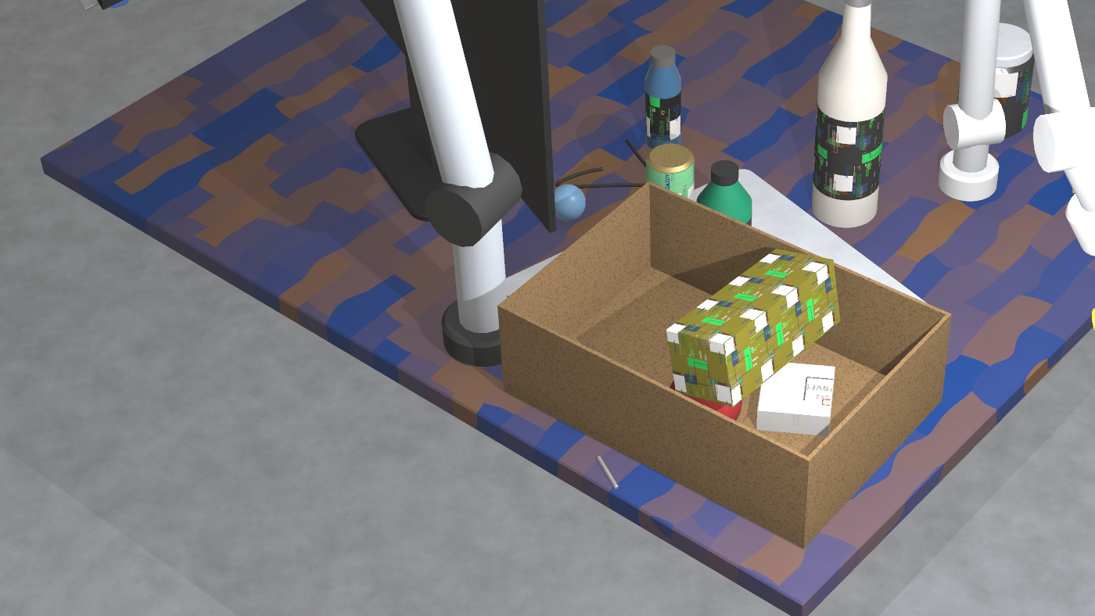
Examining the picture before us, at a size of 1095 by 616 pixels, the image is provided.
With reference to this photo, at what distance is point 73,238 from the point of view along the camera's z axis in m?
3.914

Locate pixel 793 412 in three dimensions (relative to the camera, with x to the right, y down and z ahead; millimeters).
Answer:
(251, 107, 2088)

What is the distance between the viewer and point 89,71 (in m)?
4.348

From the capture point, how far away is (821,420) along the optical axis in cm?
208.7

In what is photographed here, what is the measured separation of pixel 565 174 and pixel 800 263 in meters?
0.457

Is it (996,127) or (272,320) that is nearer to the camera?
(996,127)

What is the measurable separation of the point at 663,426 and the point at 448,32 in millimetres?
442

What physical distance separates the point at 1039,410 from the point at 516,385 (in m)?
1.550

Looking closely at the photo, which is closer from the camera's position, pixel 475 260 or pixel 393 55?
pixel 475 260

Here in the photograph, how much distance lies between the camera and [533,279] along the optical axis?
212.9 cm

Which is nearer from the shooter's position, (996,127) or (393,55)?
(996,127)

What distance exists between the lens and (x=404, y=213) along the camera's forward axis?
2423 millimetres

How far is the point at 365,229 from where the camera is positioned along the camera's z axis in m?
2.404

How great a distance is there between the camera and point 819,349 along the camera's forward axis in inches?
86.74

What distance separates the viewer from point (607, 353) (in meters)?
2.212

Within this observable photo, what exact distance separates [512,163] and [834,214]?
0.384 meters

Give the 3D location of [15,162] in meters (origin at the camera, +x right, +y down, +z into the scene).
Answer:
(-1.070, -0.293, 4.110)
